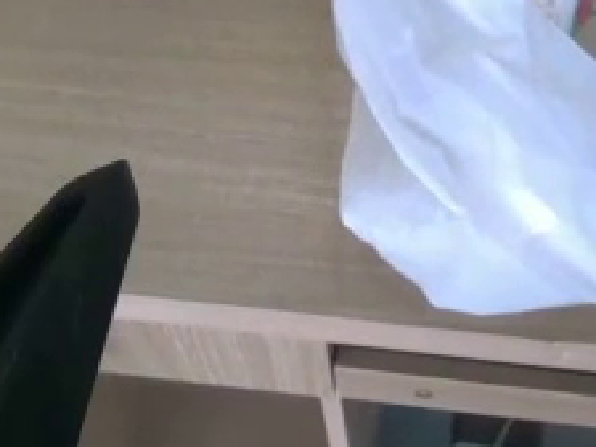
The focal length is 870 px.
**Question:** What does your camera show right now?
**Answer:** I see a wood-grain desk with a crumpled white plastic bag or sheet on it, and a dark gripper finger at the left edge.

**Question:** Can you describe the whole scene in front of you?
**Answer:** A light wood-grain desk fills most of the view, with a crumpled, white, plastic-like item lying on its right side. Below the front edge there is a wooden panel on the left and a recessed wooden part with a small round fitting on the right. A black gripper finger reaches in from the left.

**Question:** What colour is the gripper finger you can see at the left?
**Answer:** Black

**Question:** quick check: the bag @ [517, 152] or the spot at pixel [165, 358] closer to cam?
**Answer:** The bag @ [517, 152].

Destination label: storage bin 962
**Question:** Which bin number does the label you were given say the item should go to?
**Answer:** Bin 962

